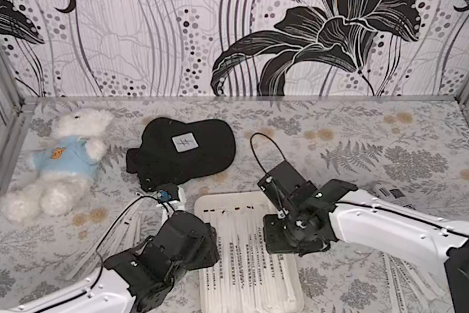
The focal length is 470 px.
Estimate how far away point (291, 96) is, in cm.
127.4
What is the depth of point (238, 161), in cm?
111.2
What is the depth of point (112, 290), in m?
0.577
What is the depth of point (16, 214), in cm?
95.7
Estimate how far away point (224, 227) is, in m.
0.985
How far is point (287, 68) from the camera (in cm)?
121.5
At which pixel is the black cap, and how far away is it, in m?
(170, 151), 1.087 m
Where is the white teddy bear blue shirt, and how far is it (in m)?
(66, 165), 1.018 m
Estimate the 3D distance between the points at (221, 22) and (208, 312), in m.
0.645
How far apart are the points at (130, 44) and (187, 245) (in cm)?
64.2
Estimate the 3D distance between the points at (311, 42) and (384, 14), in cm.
17.5
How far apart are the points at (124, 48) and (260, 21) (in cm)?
33.7
